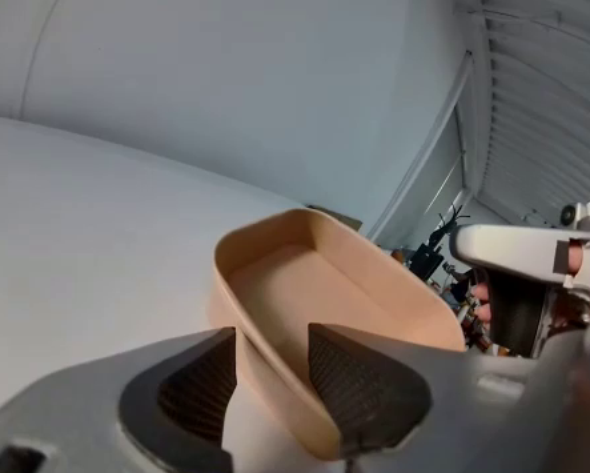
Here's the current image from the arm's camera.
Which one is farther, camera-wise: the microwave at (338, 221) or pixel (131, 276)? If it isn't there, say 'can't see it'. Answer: can't see it
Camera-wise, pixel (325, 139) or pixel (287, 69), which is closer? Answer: pixel (287, 69)
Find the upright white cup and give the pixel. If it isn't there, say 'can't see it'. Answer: can't see it
